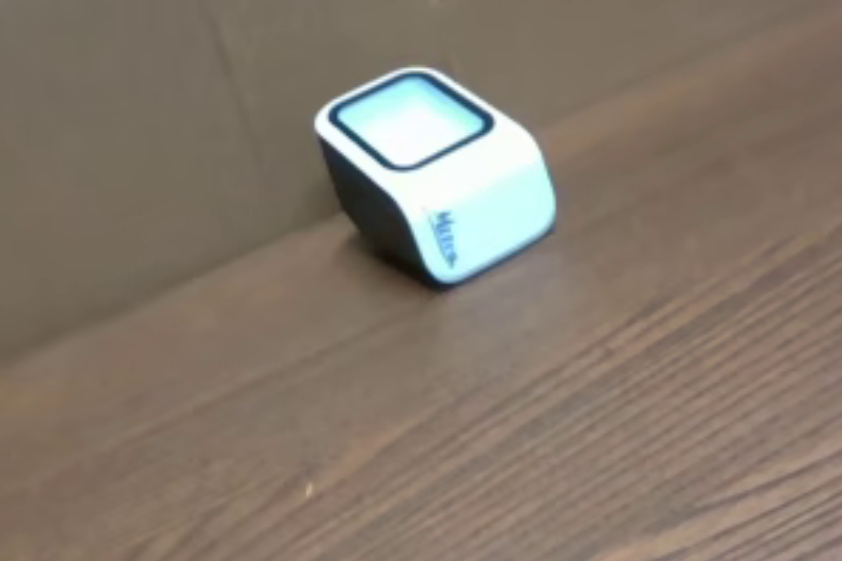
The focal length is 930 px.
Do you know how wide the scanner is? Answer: 10.9 centimeters
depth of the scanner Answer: 49.3 centimeters
